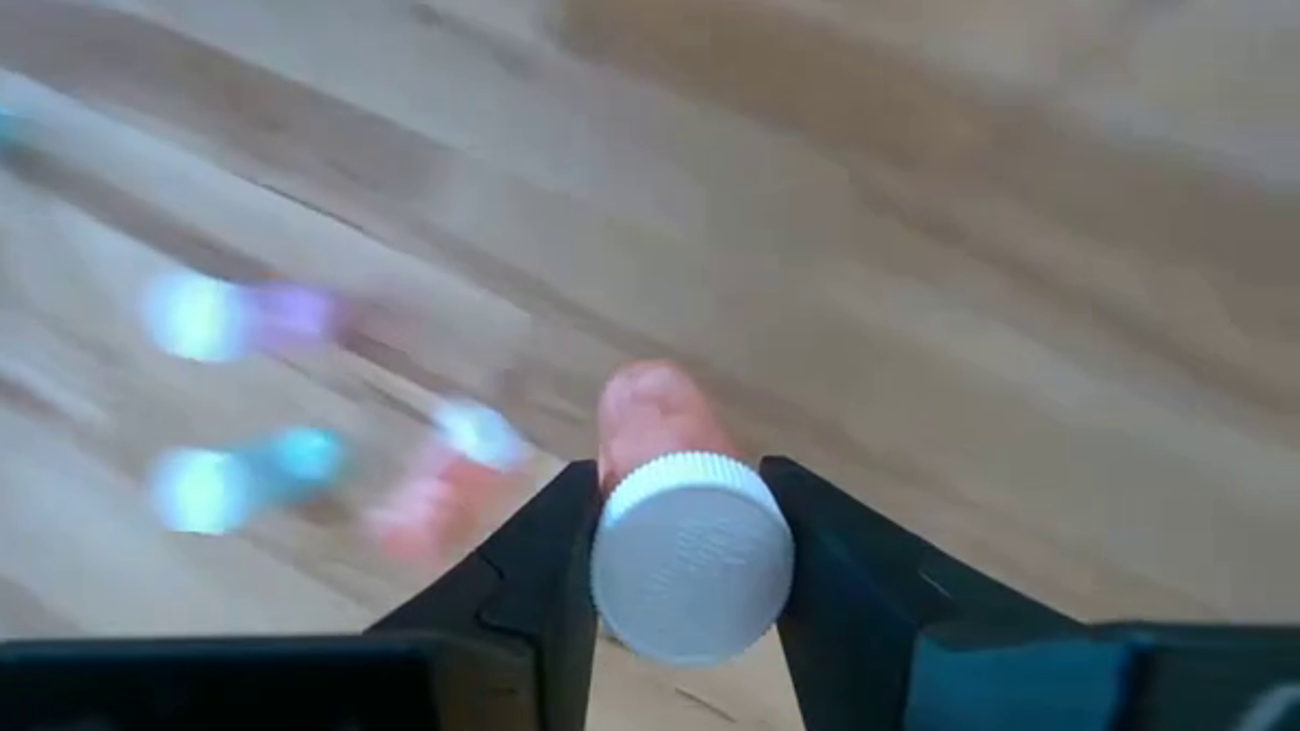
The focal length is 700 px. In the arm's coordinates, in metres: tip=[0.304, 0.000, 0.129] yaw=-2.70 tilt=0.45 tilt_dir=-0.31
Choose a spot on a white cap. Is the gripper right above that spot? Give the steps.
White cap: pixel (695, 541)
Spot straight below the gripper: (687, 485)
Offset right in the image ≈ 0.007 m
Offset up in the image ≈ -0.001 m
Image right, in the arm's axes = (cos(yaw), sin(yaw)) = (cos(-2.70), sin(-2.70)) = (-0.904, -0.427)
Image up, in the arm's axes = (-sin(yaw), cos(yaw)) = (0.427, -0.904)
Move = offset right × image right + offset up × image up = 0.007 × (-0.904, -0.427) + (-0.001) × (0.427, -0.904) = (-0.007, -0.002) m
Goal = tip + move = (0.304, 0.000) + (-0.007, -0.002) = (0.297, -0.002) m
Length of the move = √((-0.007)² + (-0.002)²) = 0.007 m
Lined up (within 0.02 m)? 0.007 < 0.02, so yes
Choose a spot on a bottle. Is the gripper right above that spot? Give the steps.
Bottle: pixel (463, 473)
Spot straight below the gripper: (687, 485)
Offset right in the image ≈ -0.117 m
Offset up in the image ≈ -0.030 m
Image right, in the arm's axes = (cos(yaw), sin(yaw)) = (cos(-2.70), sin(-2.70)) = (-0.904, -0.427)
Image up, in the arm's axes = (-sin(yaw), cos(yaw)) = (0.427, -0.904)
Move = offset right × image right + offset up × image up = -0.117 × (-0.904, -0.427) + (-0.030) × (0.427, -0.904) = (0.093, 0.077) m
Goal = tip + move = (0.304, 0.000) + (0.093, 0.077) = (0.397, 0.077) m
Length of the move = √(0.093² + 0.077²) = 0.121 m
Lined up (within 0.02 m)? 0.121 ≥ 0.02, so no
